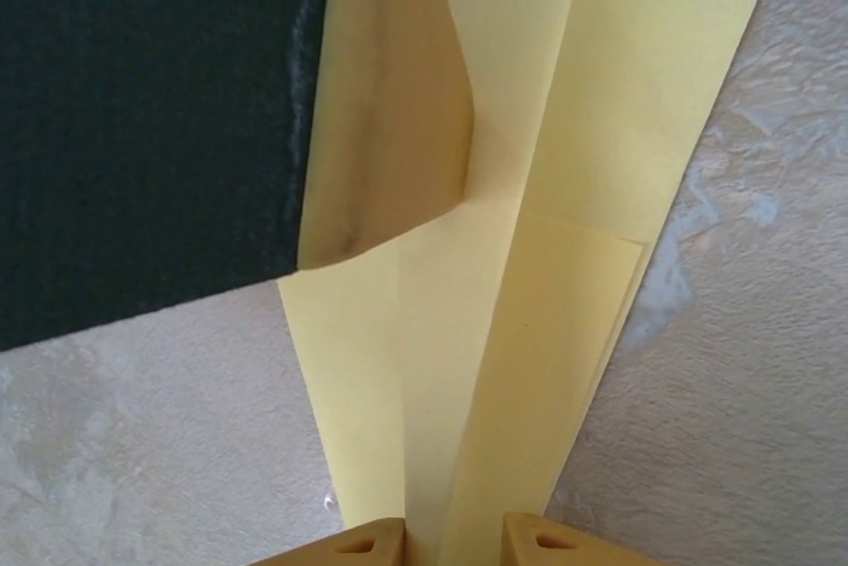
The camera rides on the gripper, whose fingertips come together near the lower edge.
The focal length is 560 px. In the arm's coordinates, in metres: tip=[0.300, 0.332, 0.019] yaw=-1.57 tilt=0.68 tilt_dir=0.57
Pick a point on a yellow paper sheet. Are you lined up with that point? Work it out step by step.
Yellow paper sheet: at (642, 64)
Where the gripper would land if lowered vertically: (464, 536)
Offset right in the picture ≈ 0.032 m
Offset up in the picture ≈ 0.075 m
Picture right, in the arm's axes = (cos(yaw), sin(yaw)) = (cos(-1.57), sin(-1.57)) = (0.001, -1.000)
Picture up, in the arm's axes = (-sin(yaw), cos(yaw)) = (1.000, 0.001)
Move = offset right · picture right + offset up · picture up = 0.032 · (0.001, -1.000) + 0.075 · (1.000, 0.001) = (0.075, -0.032) m
Target = tip + move = (0.300, 0.332) + (0.075, -0.032) = (0.375, 0.300) m
Length of the move = √(0.075² + (-0.032)²) = 0.082 m
Lined up (within 0.02 m)? 0.082 ≥ 0.02, so no
